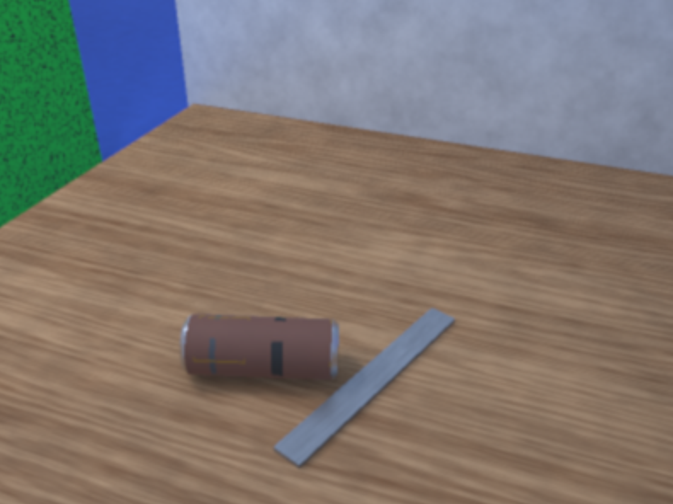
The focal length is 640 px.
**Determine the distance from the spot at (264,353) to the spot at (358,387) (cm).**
8.7

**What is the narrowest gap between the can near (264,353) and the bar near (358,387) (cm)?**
1.0

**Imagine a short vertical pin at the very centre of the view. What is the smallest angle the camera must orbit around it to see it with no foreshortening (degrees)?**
33

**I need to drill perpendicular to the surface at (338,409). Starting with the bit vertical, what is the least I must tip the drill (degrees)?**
0

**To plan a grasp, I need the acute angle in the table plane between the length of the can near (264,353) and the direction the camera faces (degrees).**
88

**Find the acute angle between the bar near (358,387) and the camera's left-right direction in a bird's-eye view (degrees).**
51

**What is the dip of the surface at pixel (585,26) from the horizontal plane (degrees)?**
90

